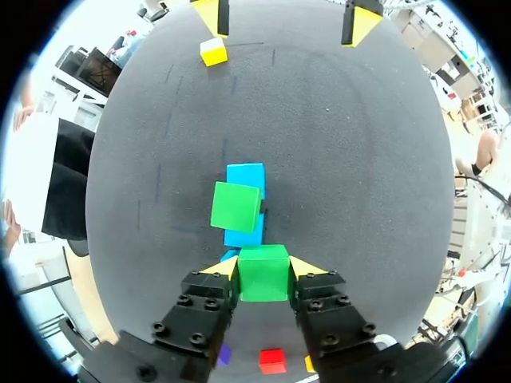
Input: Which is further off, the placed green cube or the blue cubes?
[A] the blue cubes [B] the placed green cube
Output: [A] the blue cubes
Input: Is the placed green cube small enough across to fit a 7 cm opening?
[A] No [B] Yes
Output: [B] Yes
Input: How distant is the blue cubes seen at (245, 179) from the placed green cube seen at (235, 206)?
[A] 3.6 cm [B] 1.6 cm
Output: [A] 3.6 cm
